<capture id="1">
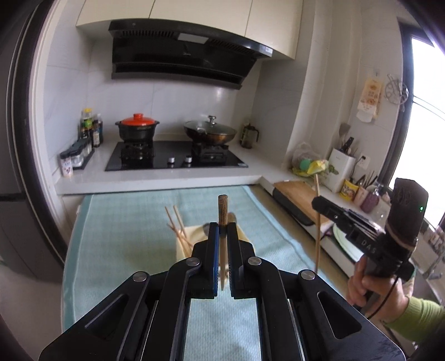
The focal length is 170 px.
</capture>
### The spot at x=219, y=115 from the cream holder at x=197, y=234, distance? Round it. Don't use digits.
forty-one inches

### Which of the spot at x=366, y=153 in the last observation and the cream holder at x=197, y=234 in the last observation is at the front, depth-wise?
the cream holder at x=197, y=234 in the last observation

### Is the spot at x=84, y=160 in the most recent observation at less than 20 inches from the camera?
no

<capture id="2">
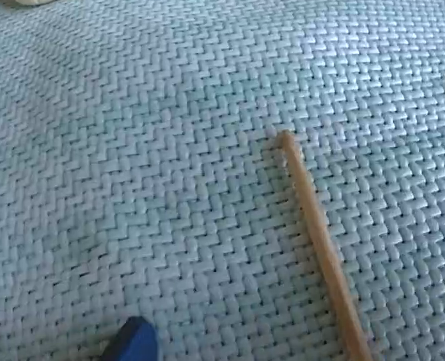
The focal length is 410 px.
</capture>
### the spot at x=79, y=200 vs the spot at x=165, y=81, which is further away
the spot at x=165, y=81

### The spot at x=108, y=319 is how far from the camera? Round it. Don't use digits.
five inches

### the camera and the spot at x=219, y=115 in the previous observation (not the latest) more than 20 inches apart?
yes

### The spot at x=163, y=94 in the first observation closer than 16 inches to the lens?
no

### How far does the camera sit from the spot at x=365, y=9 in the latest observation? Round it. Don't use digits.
eight inches

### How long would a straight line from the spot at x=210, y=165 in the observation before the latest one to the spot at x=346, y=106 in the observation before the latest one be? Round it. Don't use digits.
thirty-seven inches

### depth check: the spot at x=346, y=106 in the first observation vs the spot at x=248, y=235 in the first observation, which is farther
the spot at x=346, y=106 in the first observation

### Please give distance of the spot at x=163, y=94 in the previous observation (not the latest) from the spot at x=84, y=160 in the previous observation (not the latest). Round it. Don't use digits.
twenty-six inches

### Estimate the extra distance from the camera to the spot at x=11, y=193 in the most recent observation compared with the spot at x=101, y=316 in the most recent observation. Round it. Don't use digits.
one inch

